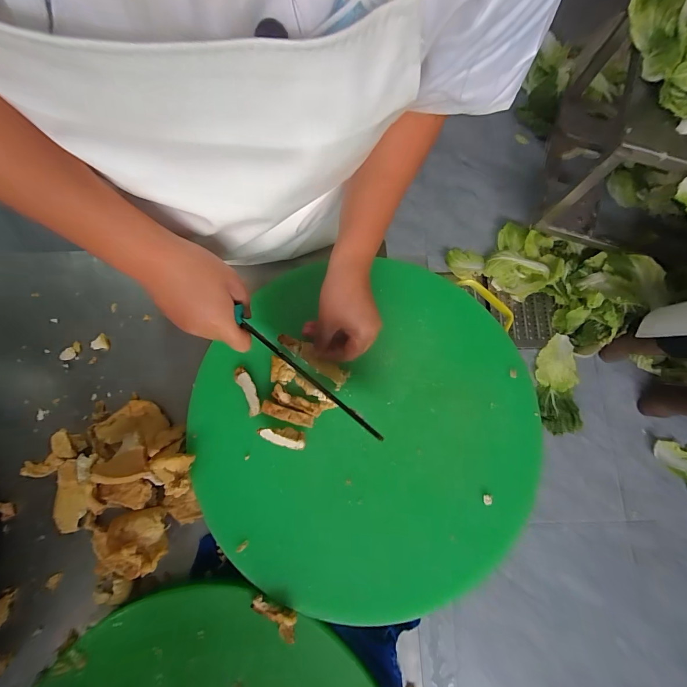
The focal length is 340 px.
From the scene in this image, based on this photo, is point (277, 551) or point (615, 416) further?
point (615, 416)

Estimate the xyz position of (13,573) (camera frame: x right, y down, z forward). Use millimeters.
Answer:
(-383, 267, 385)

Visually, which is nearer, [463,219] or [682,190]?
[682,190]

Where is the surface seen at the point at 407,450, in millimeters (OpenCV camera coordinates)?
(75, 125, 392)

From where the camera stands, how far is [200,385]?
40.1 centimetres

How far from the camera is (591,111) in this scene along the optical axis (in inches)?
51.62

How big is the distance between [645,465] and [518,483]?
124.1 cm

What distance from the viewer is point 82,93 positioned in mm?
165

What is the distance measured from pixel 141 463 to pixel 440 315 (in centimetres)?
39.2

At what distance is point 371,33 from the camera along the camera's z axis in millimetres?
156

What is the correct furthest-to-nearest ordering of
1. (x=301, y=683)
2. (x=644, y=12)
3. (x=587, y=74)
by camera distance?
1. (x=587, y=74)
2. (x=644, y=12)
3. (x=301, y=683)

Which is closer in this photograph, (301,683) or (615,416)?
(301,683)

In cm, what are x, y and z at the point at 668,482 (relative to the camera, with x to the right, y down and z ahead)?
(111.8, 47.8, 117.9)

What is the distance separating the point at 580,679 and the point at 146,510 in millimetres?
1393

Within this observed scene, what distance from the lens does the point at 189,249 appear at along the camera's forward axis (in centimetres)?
28.8

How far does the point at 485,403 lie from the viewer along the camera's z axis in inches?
16.18

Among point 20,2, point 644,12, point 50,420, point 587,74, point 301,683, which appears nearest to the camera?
point 20,2

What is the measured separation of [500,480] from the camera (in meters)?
0.386

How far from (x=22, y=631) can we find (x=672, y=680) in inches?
61.31

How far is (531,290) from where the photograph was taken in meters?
1.336

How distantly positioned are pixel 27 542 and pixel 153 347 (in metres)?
0.266

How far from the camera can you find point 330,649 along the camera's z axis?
347 mm

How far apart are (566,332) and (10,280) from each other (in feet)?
5.081
